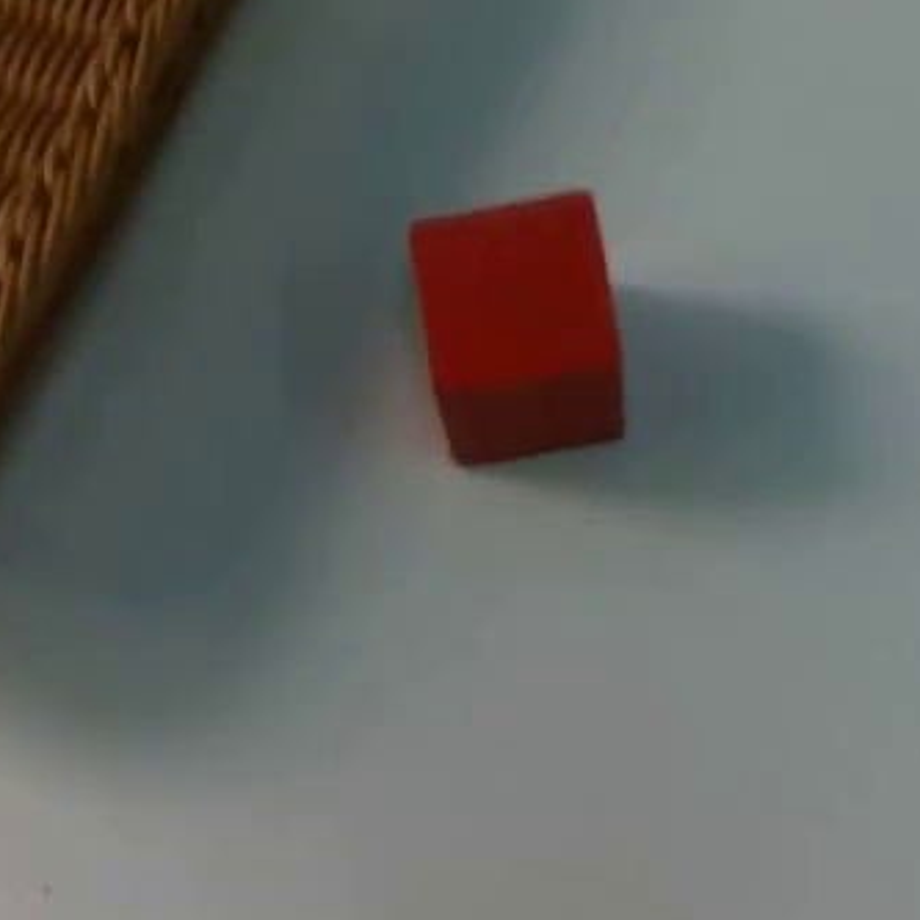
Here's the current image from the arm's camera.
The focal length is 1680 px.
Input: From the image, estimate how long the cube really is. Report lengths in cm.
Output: 6.9 centimeters
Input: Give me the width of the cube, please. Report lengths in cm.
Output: 4.8 centimeters
